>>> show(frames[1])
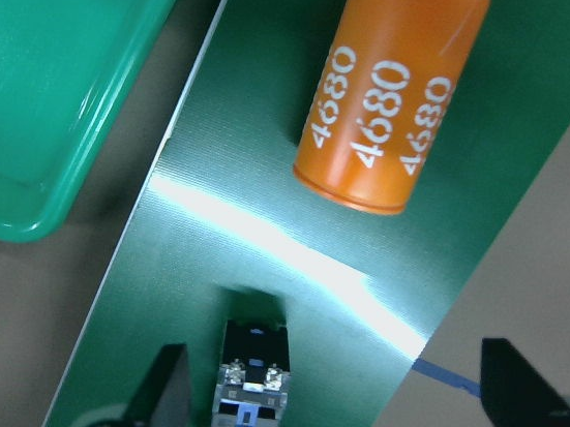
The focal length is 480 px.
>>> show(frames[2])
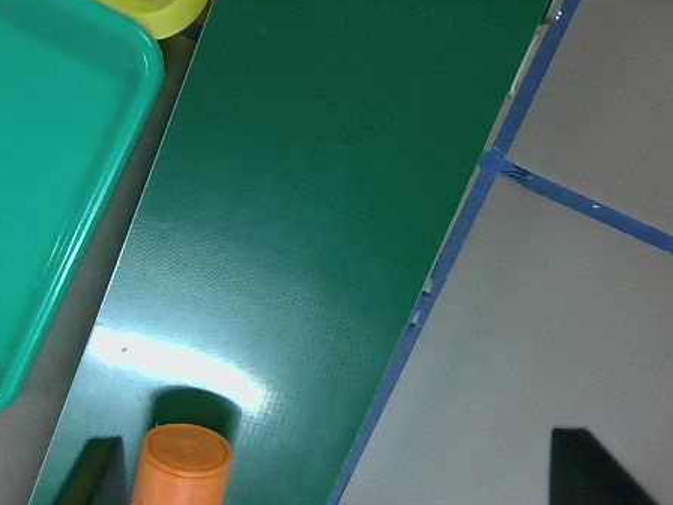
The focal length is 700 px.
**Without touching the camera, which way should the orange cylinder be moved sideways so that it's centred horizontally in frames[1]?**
left

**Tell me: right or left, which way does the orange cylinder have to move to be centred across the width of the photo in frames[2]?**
right

